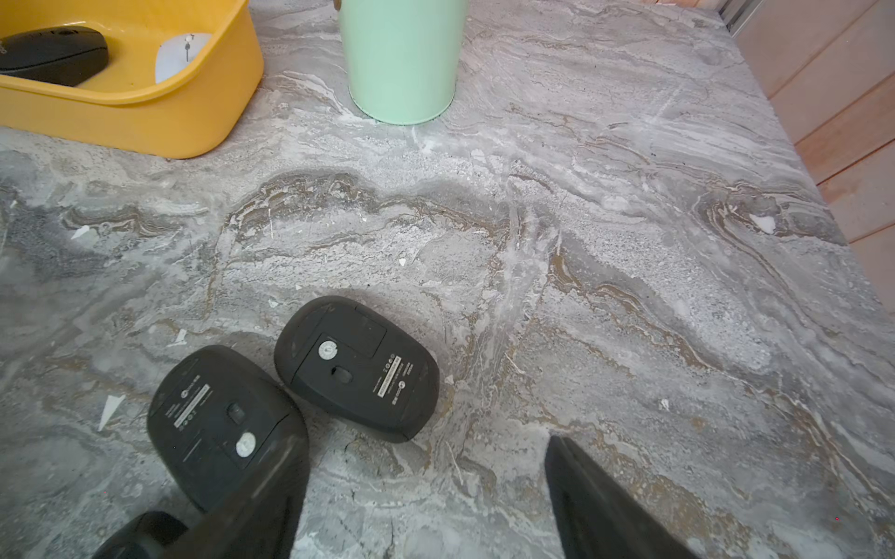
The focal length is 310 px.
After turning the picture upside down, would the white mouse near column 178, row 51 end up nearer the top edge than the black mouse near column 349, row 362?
no
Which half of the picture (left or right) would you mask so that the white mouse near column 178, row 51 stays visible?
right
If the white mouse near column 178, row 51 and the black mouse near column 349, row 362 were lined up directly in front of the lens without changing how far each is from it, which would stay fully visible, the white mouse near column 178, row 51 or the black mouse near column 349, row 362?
the black mouse
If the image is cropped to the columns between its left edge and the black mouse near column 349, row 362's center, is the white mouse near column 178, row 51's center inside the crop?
yes
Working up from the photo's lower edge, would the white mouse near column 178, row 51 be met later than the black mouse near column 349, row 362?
yes
